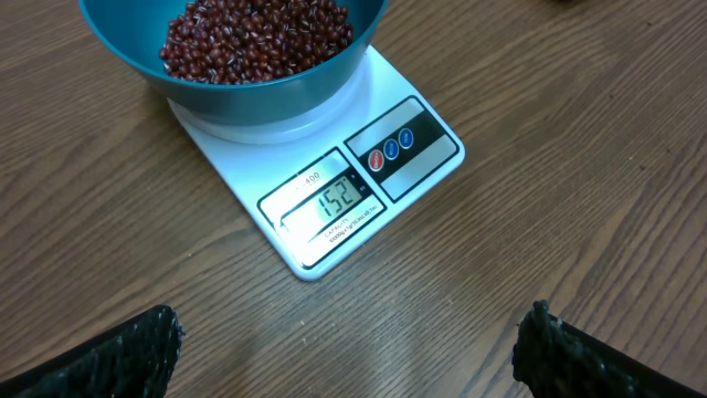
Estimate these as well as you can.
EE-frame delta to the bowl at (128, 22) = Left by 13 centimeters, up by 7 centimeters and forward by 16 centimeters
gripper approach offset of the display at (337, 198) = 14 centimeters
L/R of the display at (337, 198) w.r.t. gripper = Left
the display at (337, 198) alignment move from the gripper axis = Left by 1 centimeter and down by 3 centimeters
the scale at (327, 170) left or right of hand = Left
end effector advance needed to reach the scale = 16 centimeters
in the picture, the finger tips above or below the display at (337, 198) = Below
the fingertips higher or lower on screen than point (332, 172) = Lower
